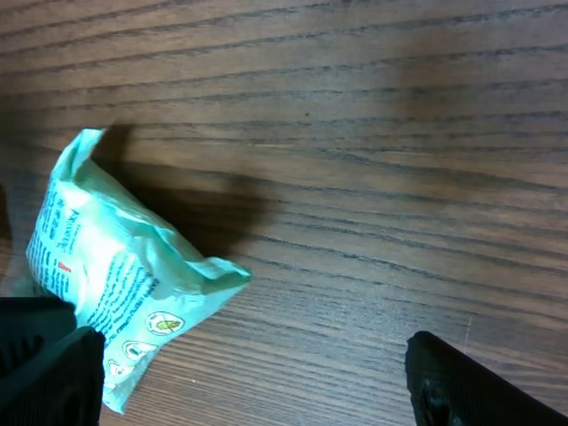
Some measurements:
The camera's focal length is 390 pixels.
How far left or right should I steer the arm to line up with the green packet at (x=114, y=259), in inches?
Estimate: 2 inches left.
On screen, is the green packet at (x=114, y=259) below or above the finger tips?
The green packet at (x=114, y=259) appears above the finger tips in the photo.
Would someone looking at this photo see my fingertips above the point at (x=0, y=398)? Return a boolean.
True.
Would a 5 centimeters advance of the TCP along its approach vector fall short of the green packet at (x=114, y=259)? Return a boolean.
False
